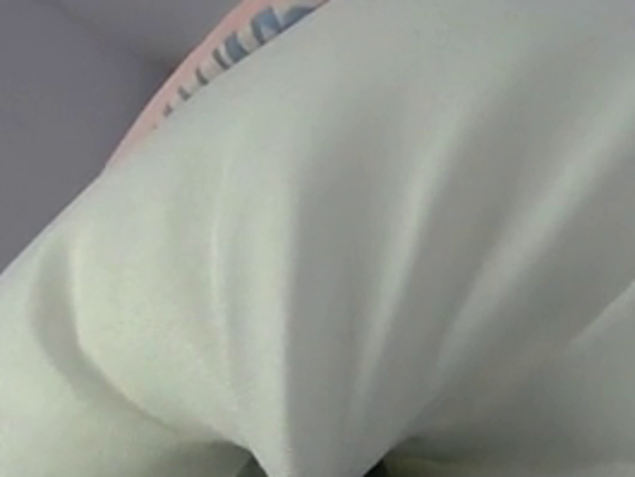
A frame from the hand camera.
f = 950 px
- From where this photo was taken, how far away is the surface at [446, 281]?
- 5.0 inches
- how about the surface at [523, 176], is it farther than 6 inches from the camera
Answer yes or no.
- no
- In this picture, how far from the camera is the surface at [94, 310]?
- 5.8 inches
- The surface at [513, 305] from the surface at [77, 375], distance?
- 2.6 inches
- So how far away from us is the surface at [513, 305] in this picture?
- 5.0 inches
